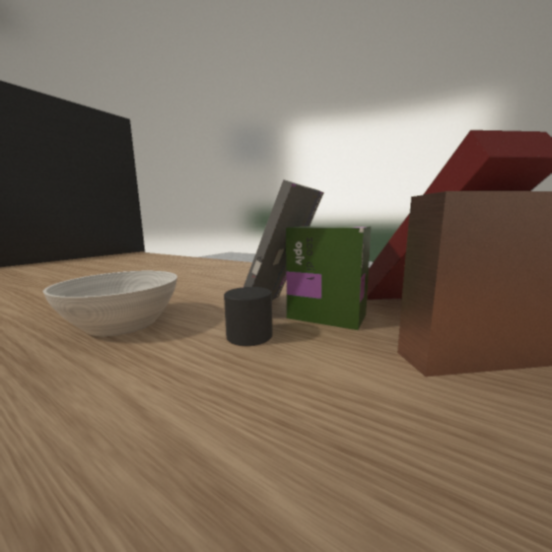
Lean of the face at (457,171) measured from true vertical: 0 degrees
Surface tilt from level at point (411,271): 90 degrees
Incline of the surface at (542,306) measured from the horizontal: 90 degrees
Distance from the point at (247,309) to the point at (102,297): 12 centimeters
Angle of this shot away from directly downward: 78 degrees
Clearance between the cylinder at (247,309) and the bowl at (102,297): 6 centimeters
